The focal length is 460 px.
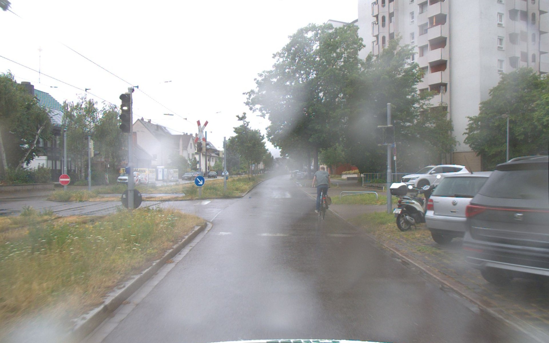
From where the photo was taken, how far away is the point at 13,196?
3262cm

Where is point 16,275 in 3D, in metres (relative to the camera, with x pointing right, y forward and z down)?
(-3.47, 6.11, 1.35)

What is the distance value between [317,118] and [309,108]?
4.31 m

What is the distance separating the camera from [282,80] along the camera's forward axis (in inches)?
1714

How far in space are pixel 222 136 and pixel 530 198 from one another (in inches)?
860

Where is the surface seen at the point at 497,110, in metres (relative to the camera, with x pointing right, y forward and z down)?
(23.00, 48.58, -5.89)

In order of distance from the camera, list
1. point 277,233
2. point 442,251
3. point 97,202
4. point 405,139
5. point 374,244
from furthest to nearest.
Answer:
point 405,139
point 97,202
point 277,233
point 374,244
point 442,251

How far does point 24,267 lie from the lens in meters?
6.46

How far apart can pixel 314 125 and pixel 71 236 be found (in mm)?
35471

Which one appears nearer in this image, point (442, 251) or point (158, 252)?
point (158, 252)

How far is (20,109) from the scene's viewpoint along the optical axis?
37.1 meters

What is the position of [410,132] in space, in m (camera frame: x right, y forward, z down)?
(11.73, 41.08, -3.05)

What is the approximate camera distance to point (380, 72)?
42287mm

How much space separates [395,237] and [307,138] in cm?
3546

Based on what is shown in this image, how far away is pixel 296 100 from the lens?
45.9m

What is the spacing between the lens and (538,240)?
16.6ft

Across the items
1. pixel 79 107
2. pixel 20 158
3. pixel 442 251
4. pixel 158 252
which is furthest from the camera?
pixel 79 107

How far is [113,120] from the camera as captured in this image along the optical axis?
51.1m

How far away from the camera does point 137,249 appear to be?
8034mm

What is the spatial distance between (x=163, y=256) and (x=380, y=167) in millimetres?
37429

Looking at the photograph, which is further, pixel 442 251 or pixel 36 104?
pixel 36 104

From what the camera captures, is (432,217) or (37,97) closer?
(432,217)

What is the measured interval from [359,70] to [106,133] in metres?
28.4
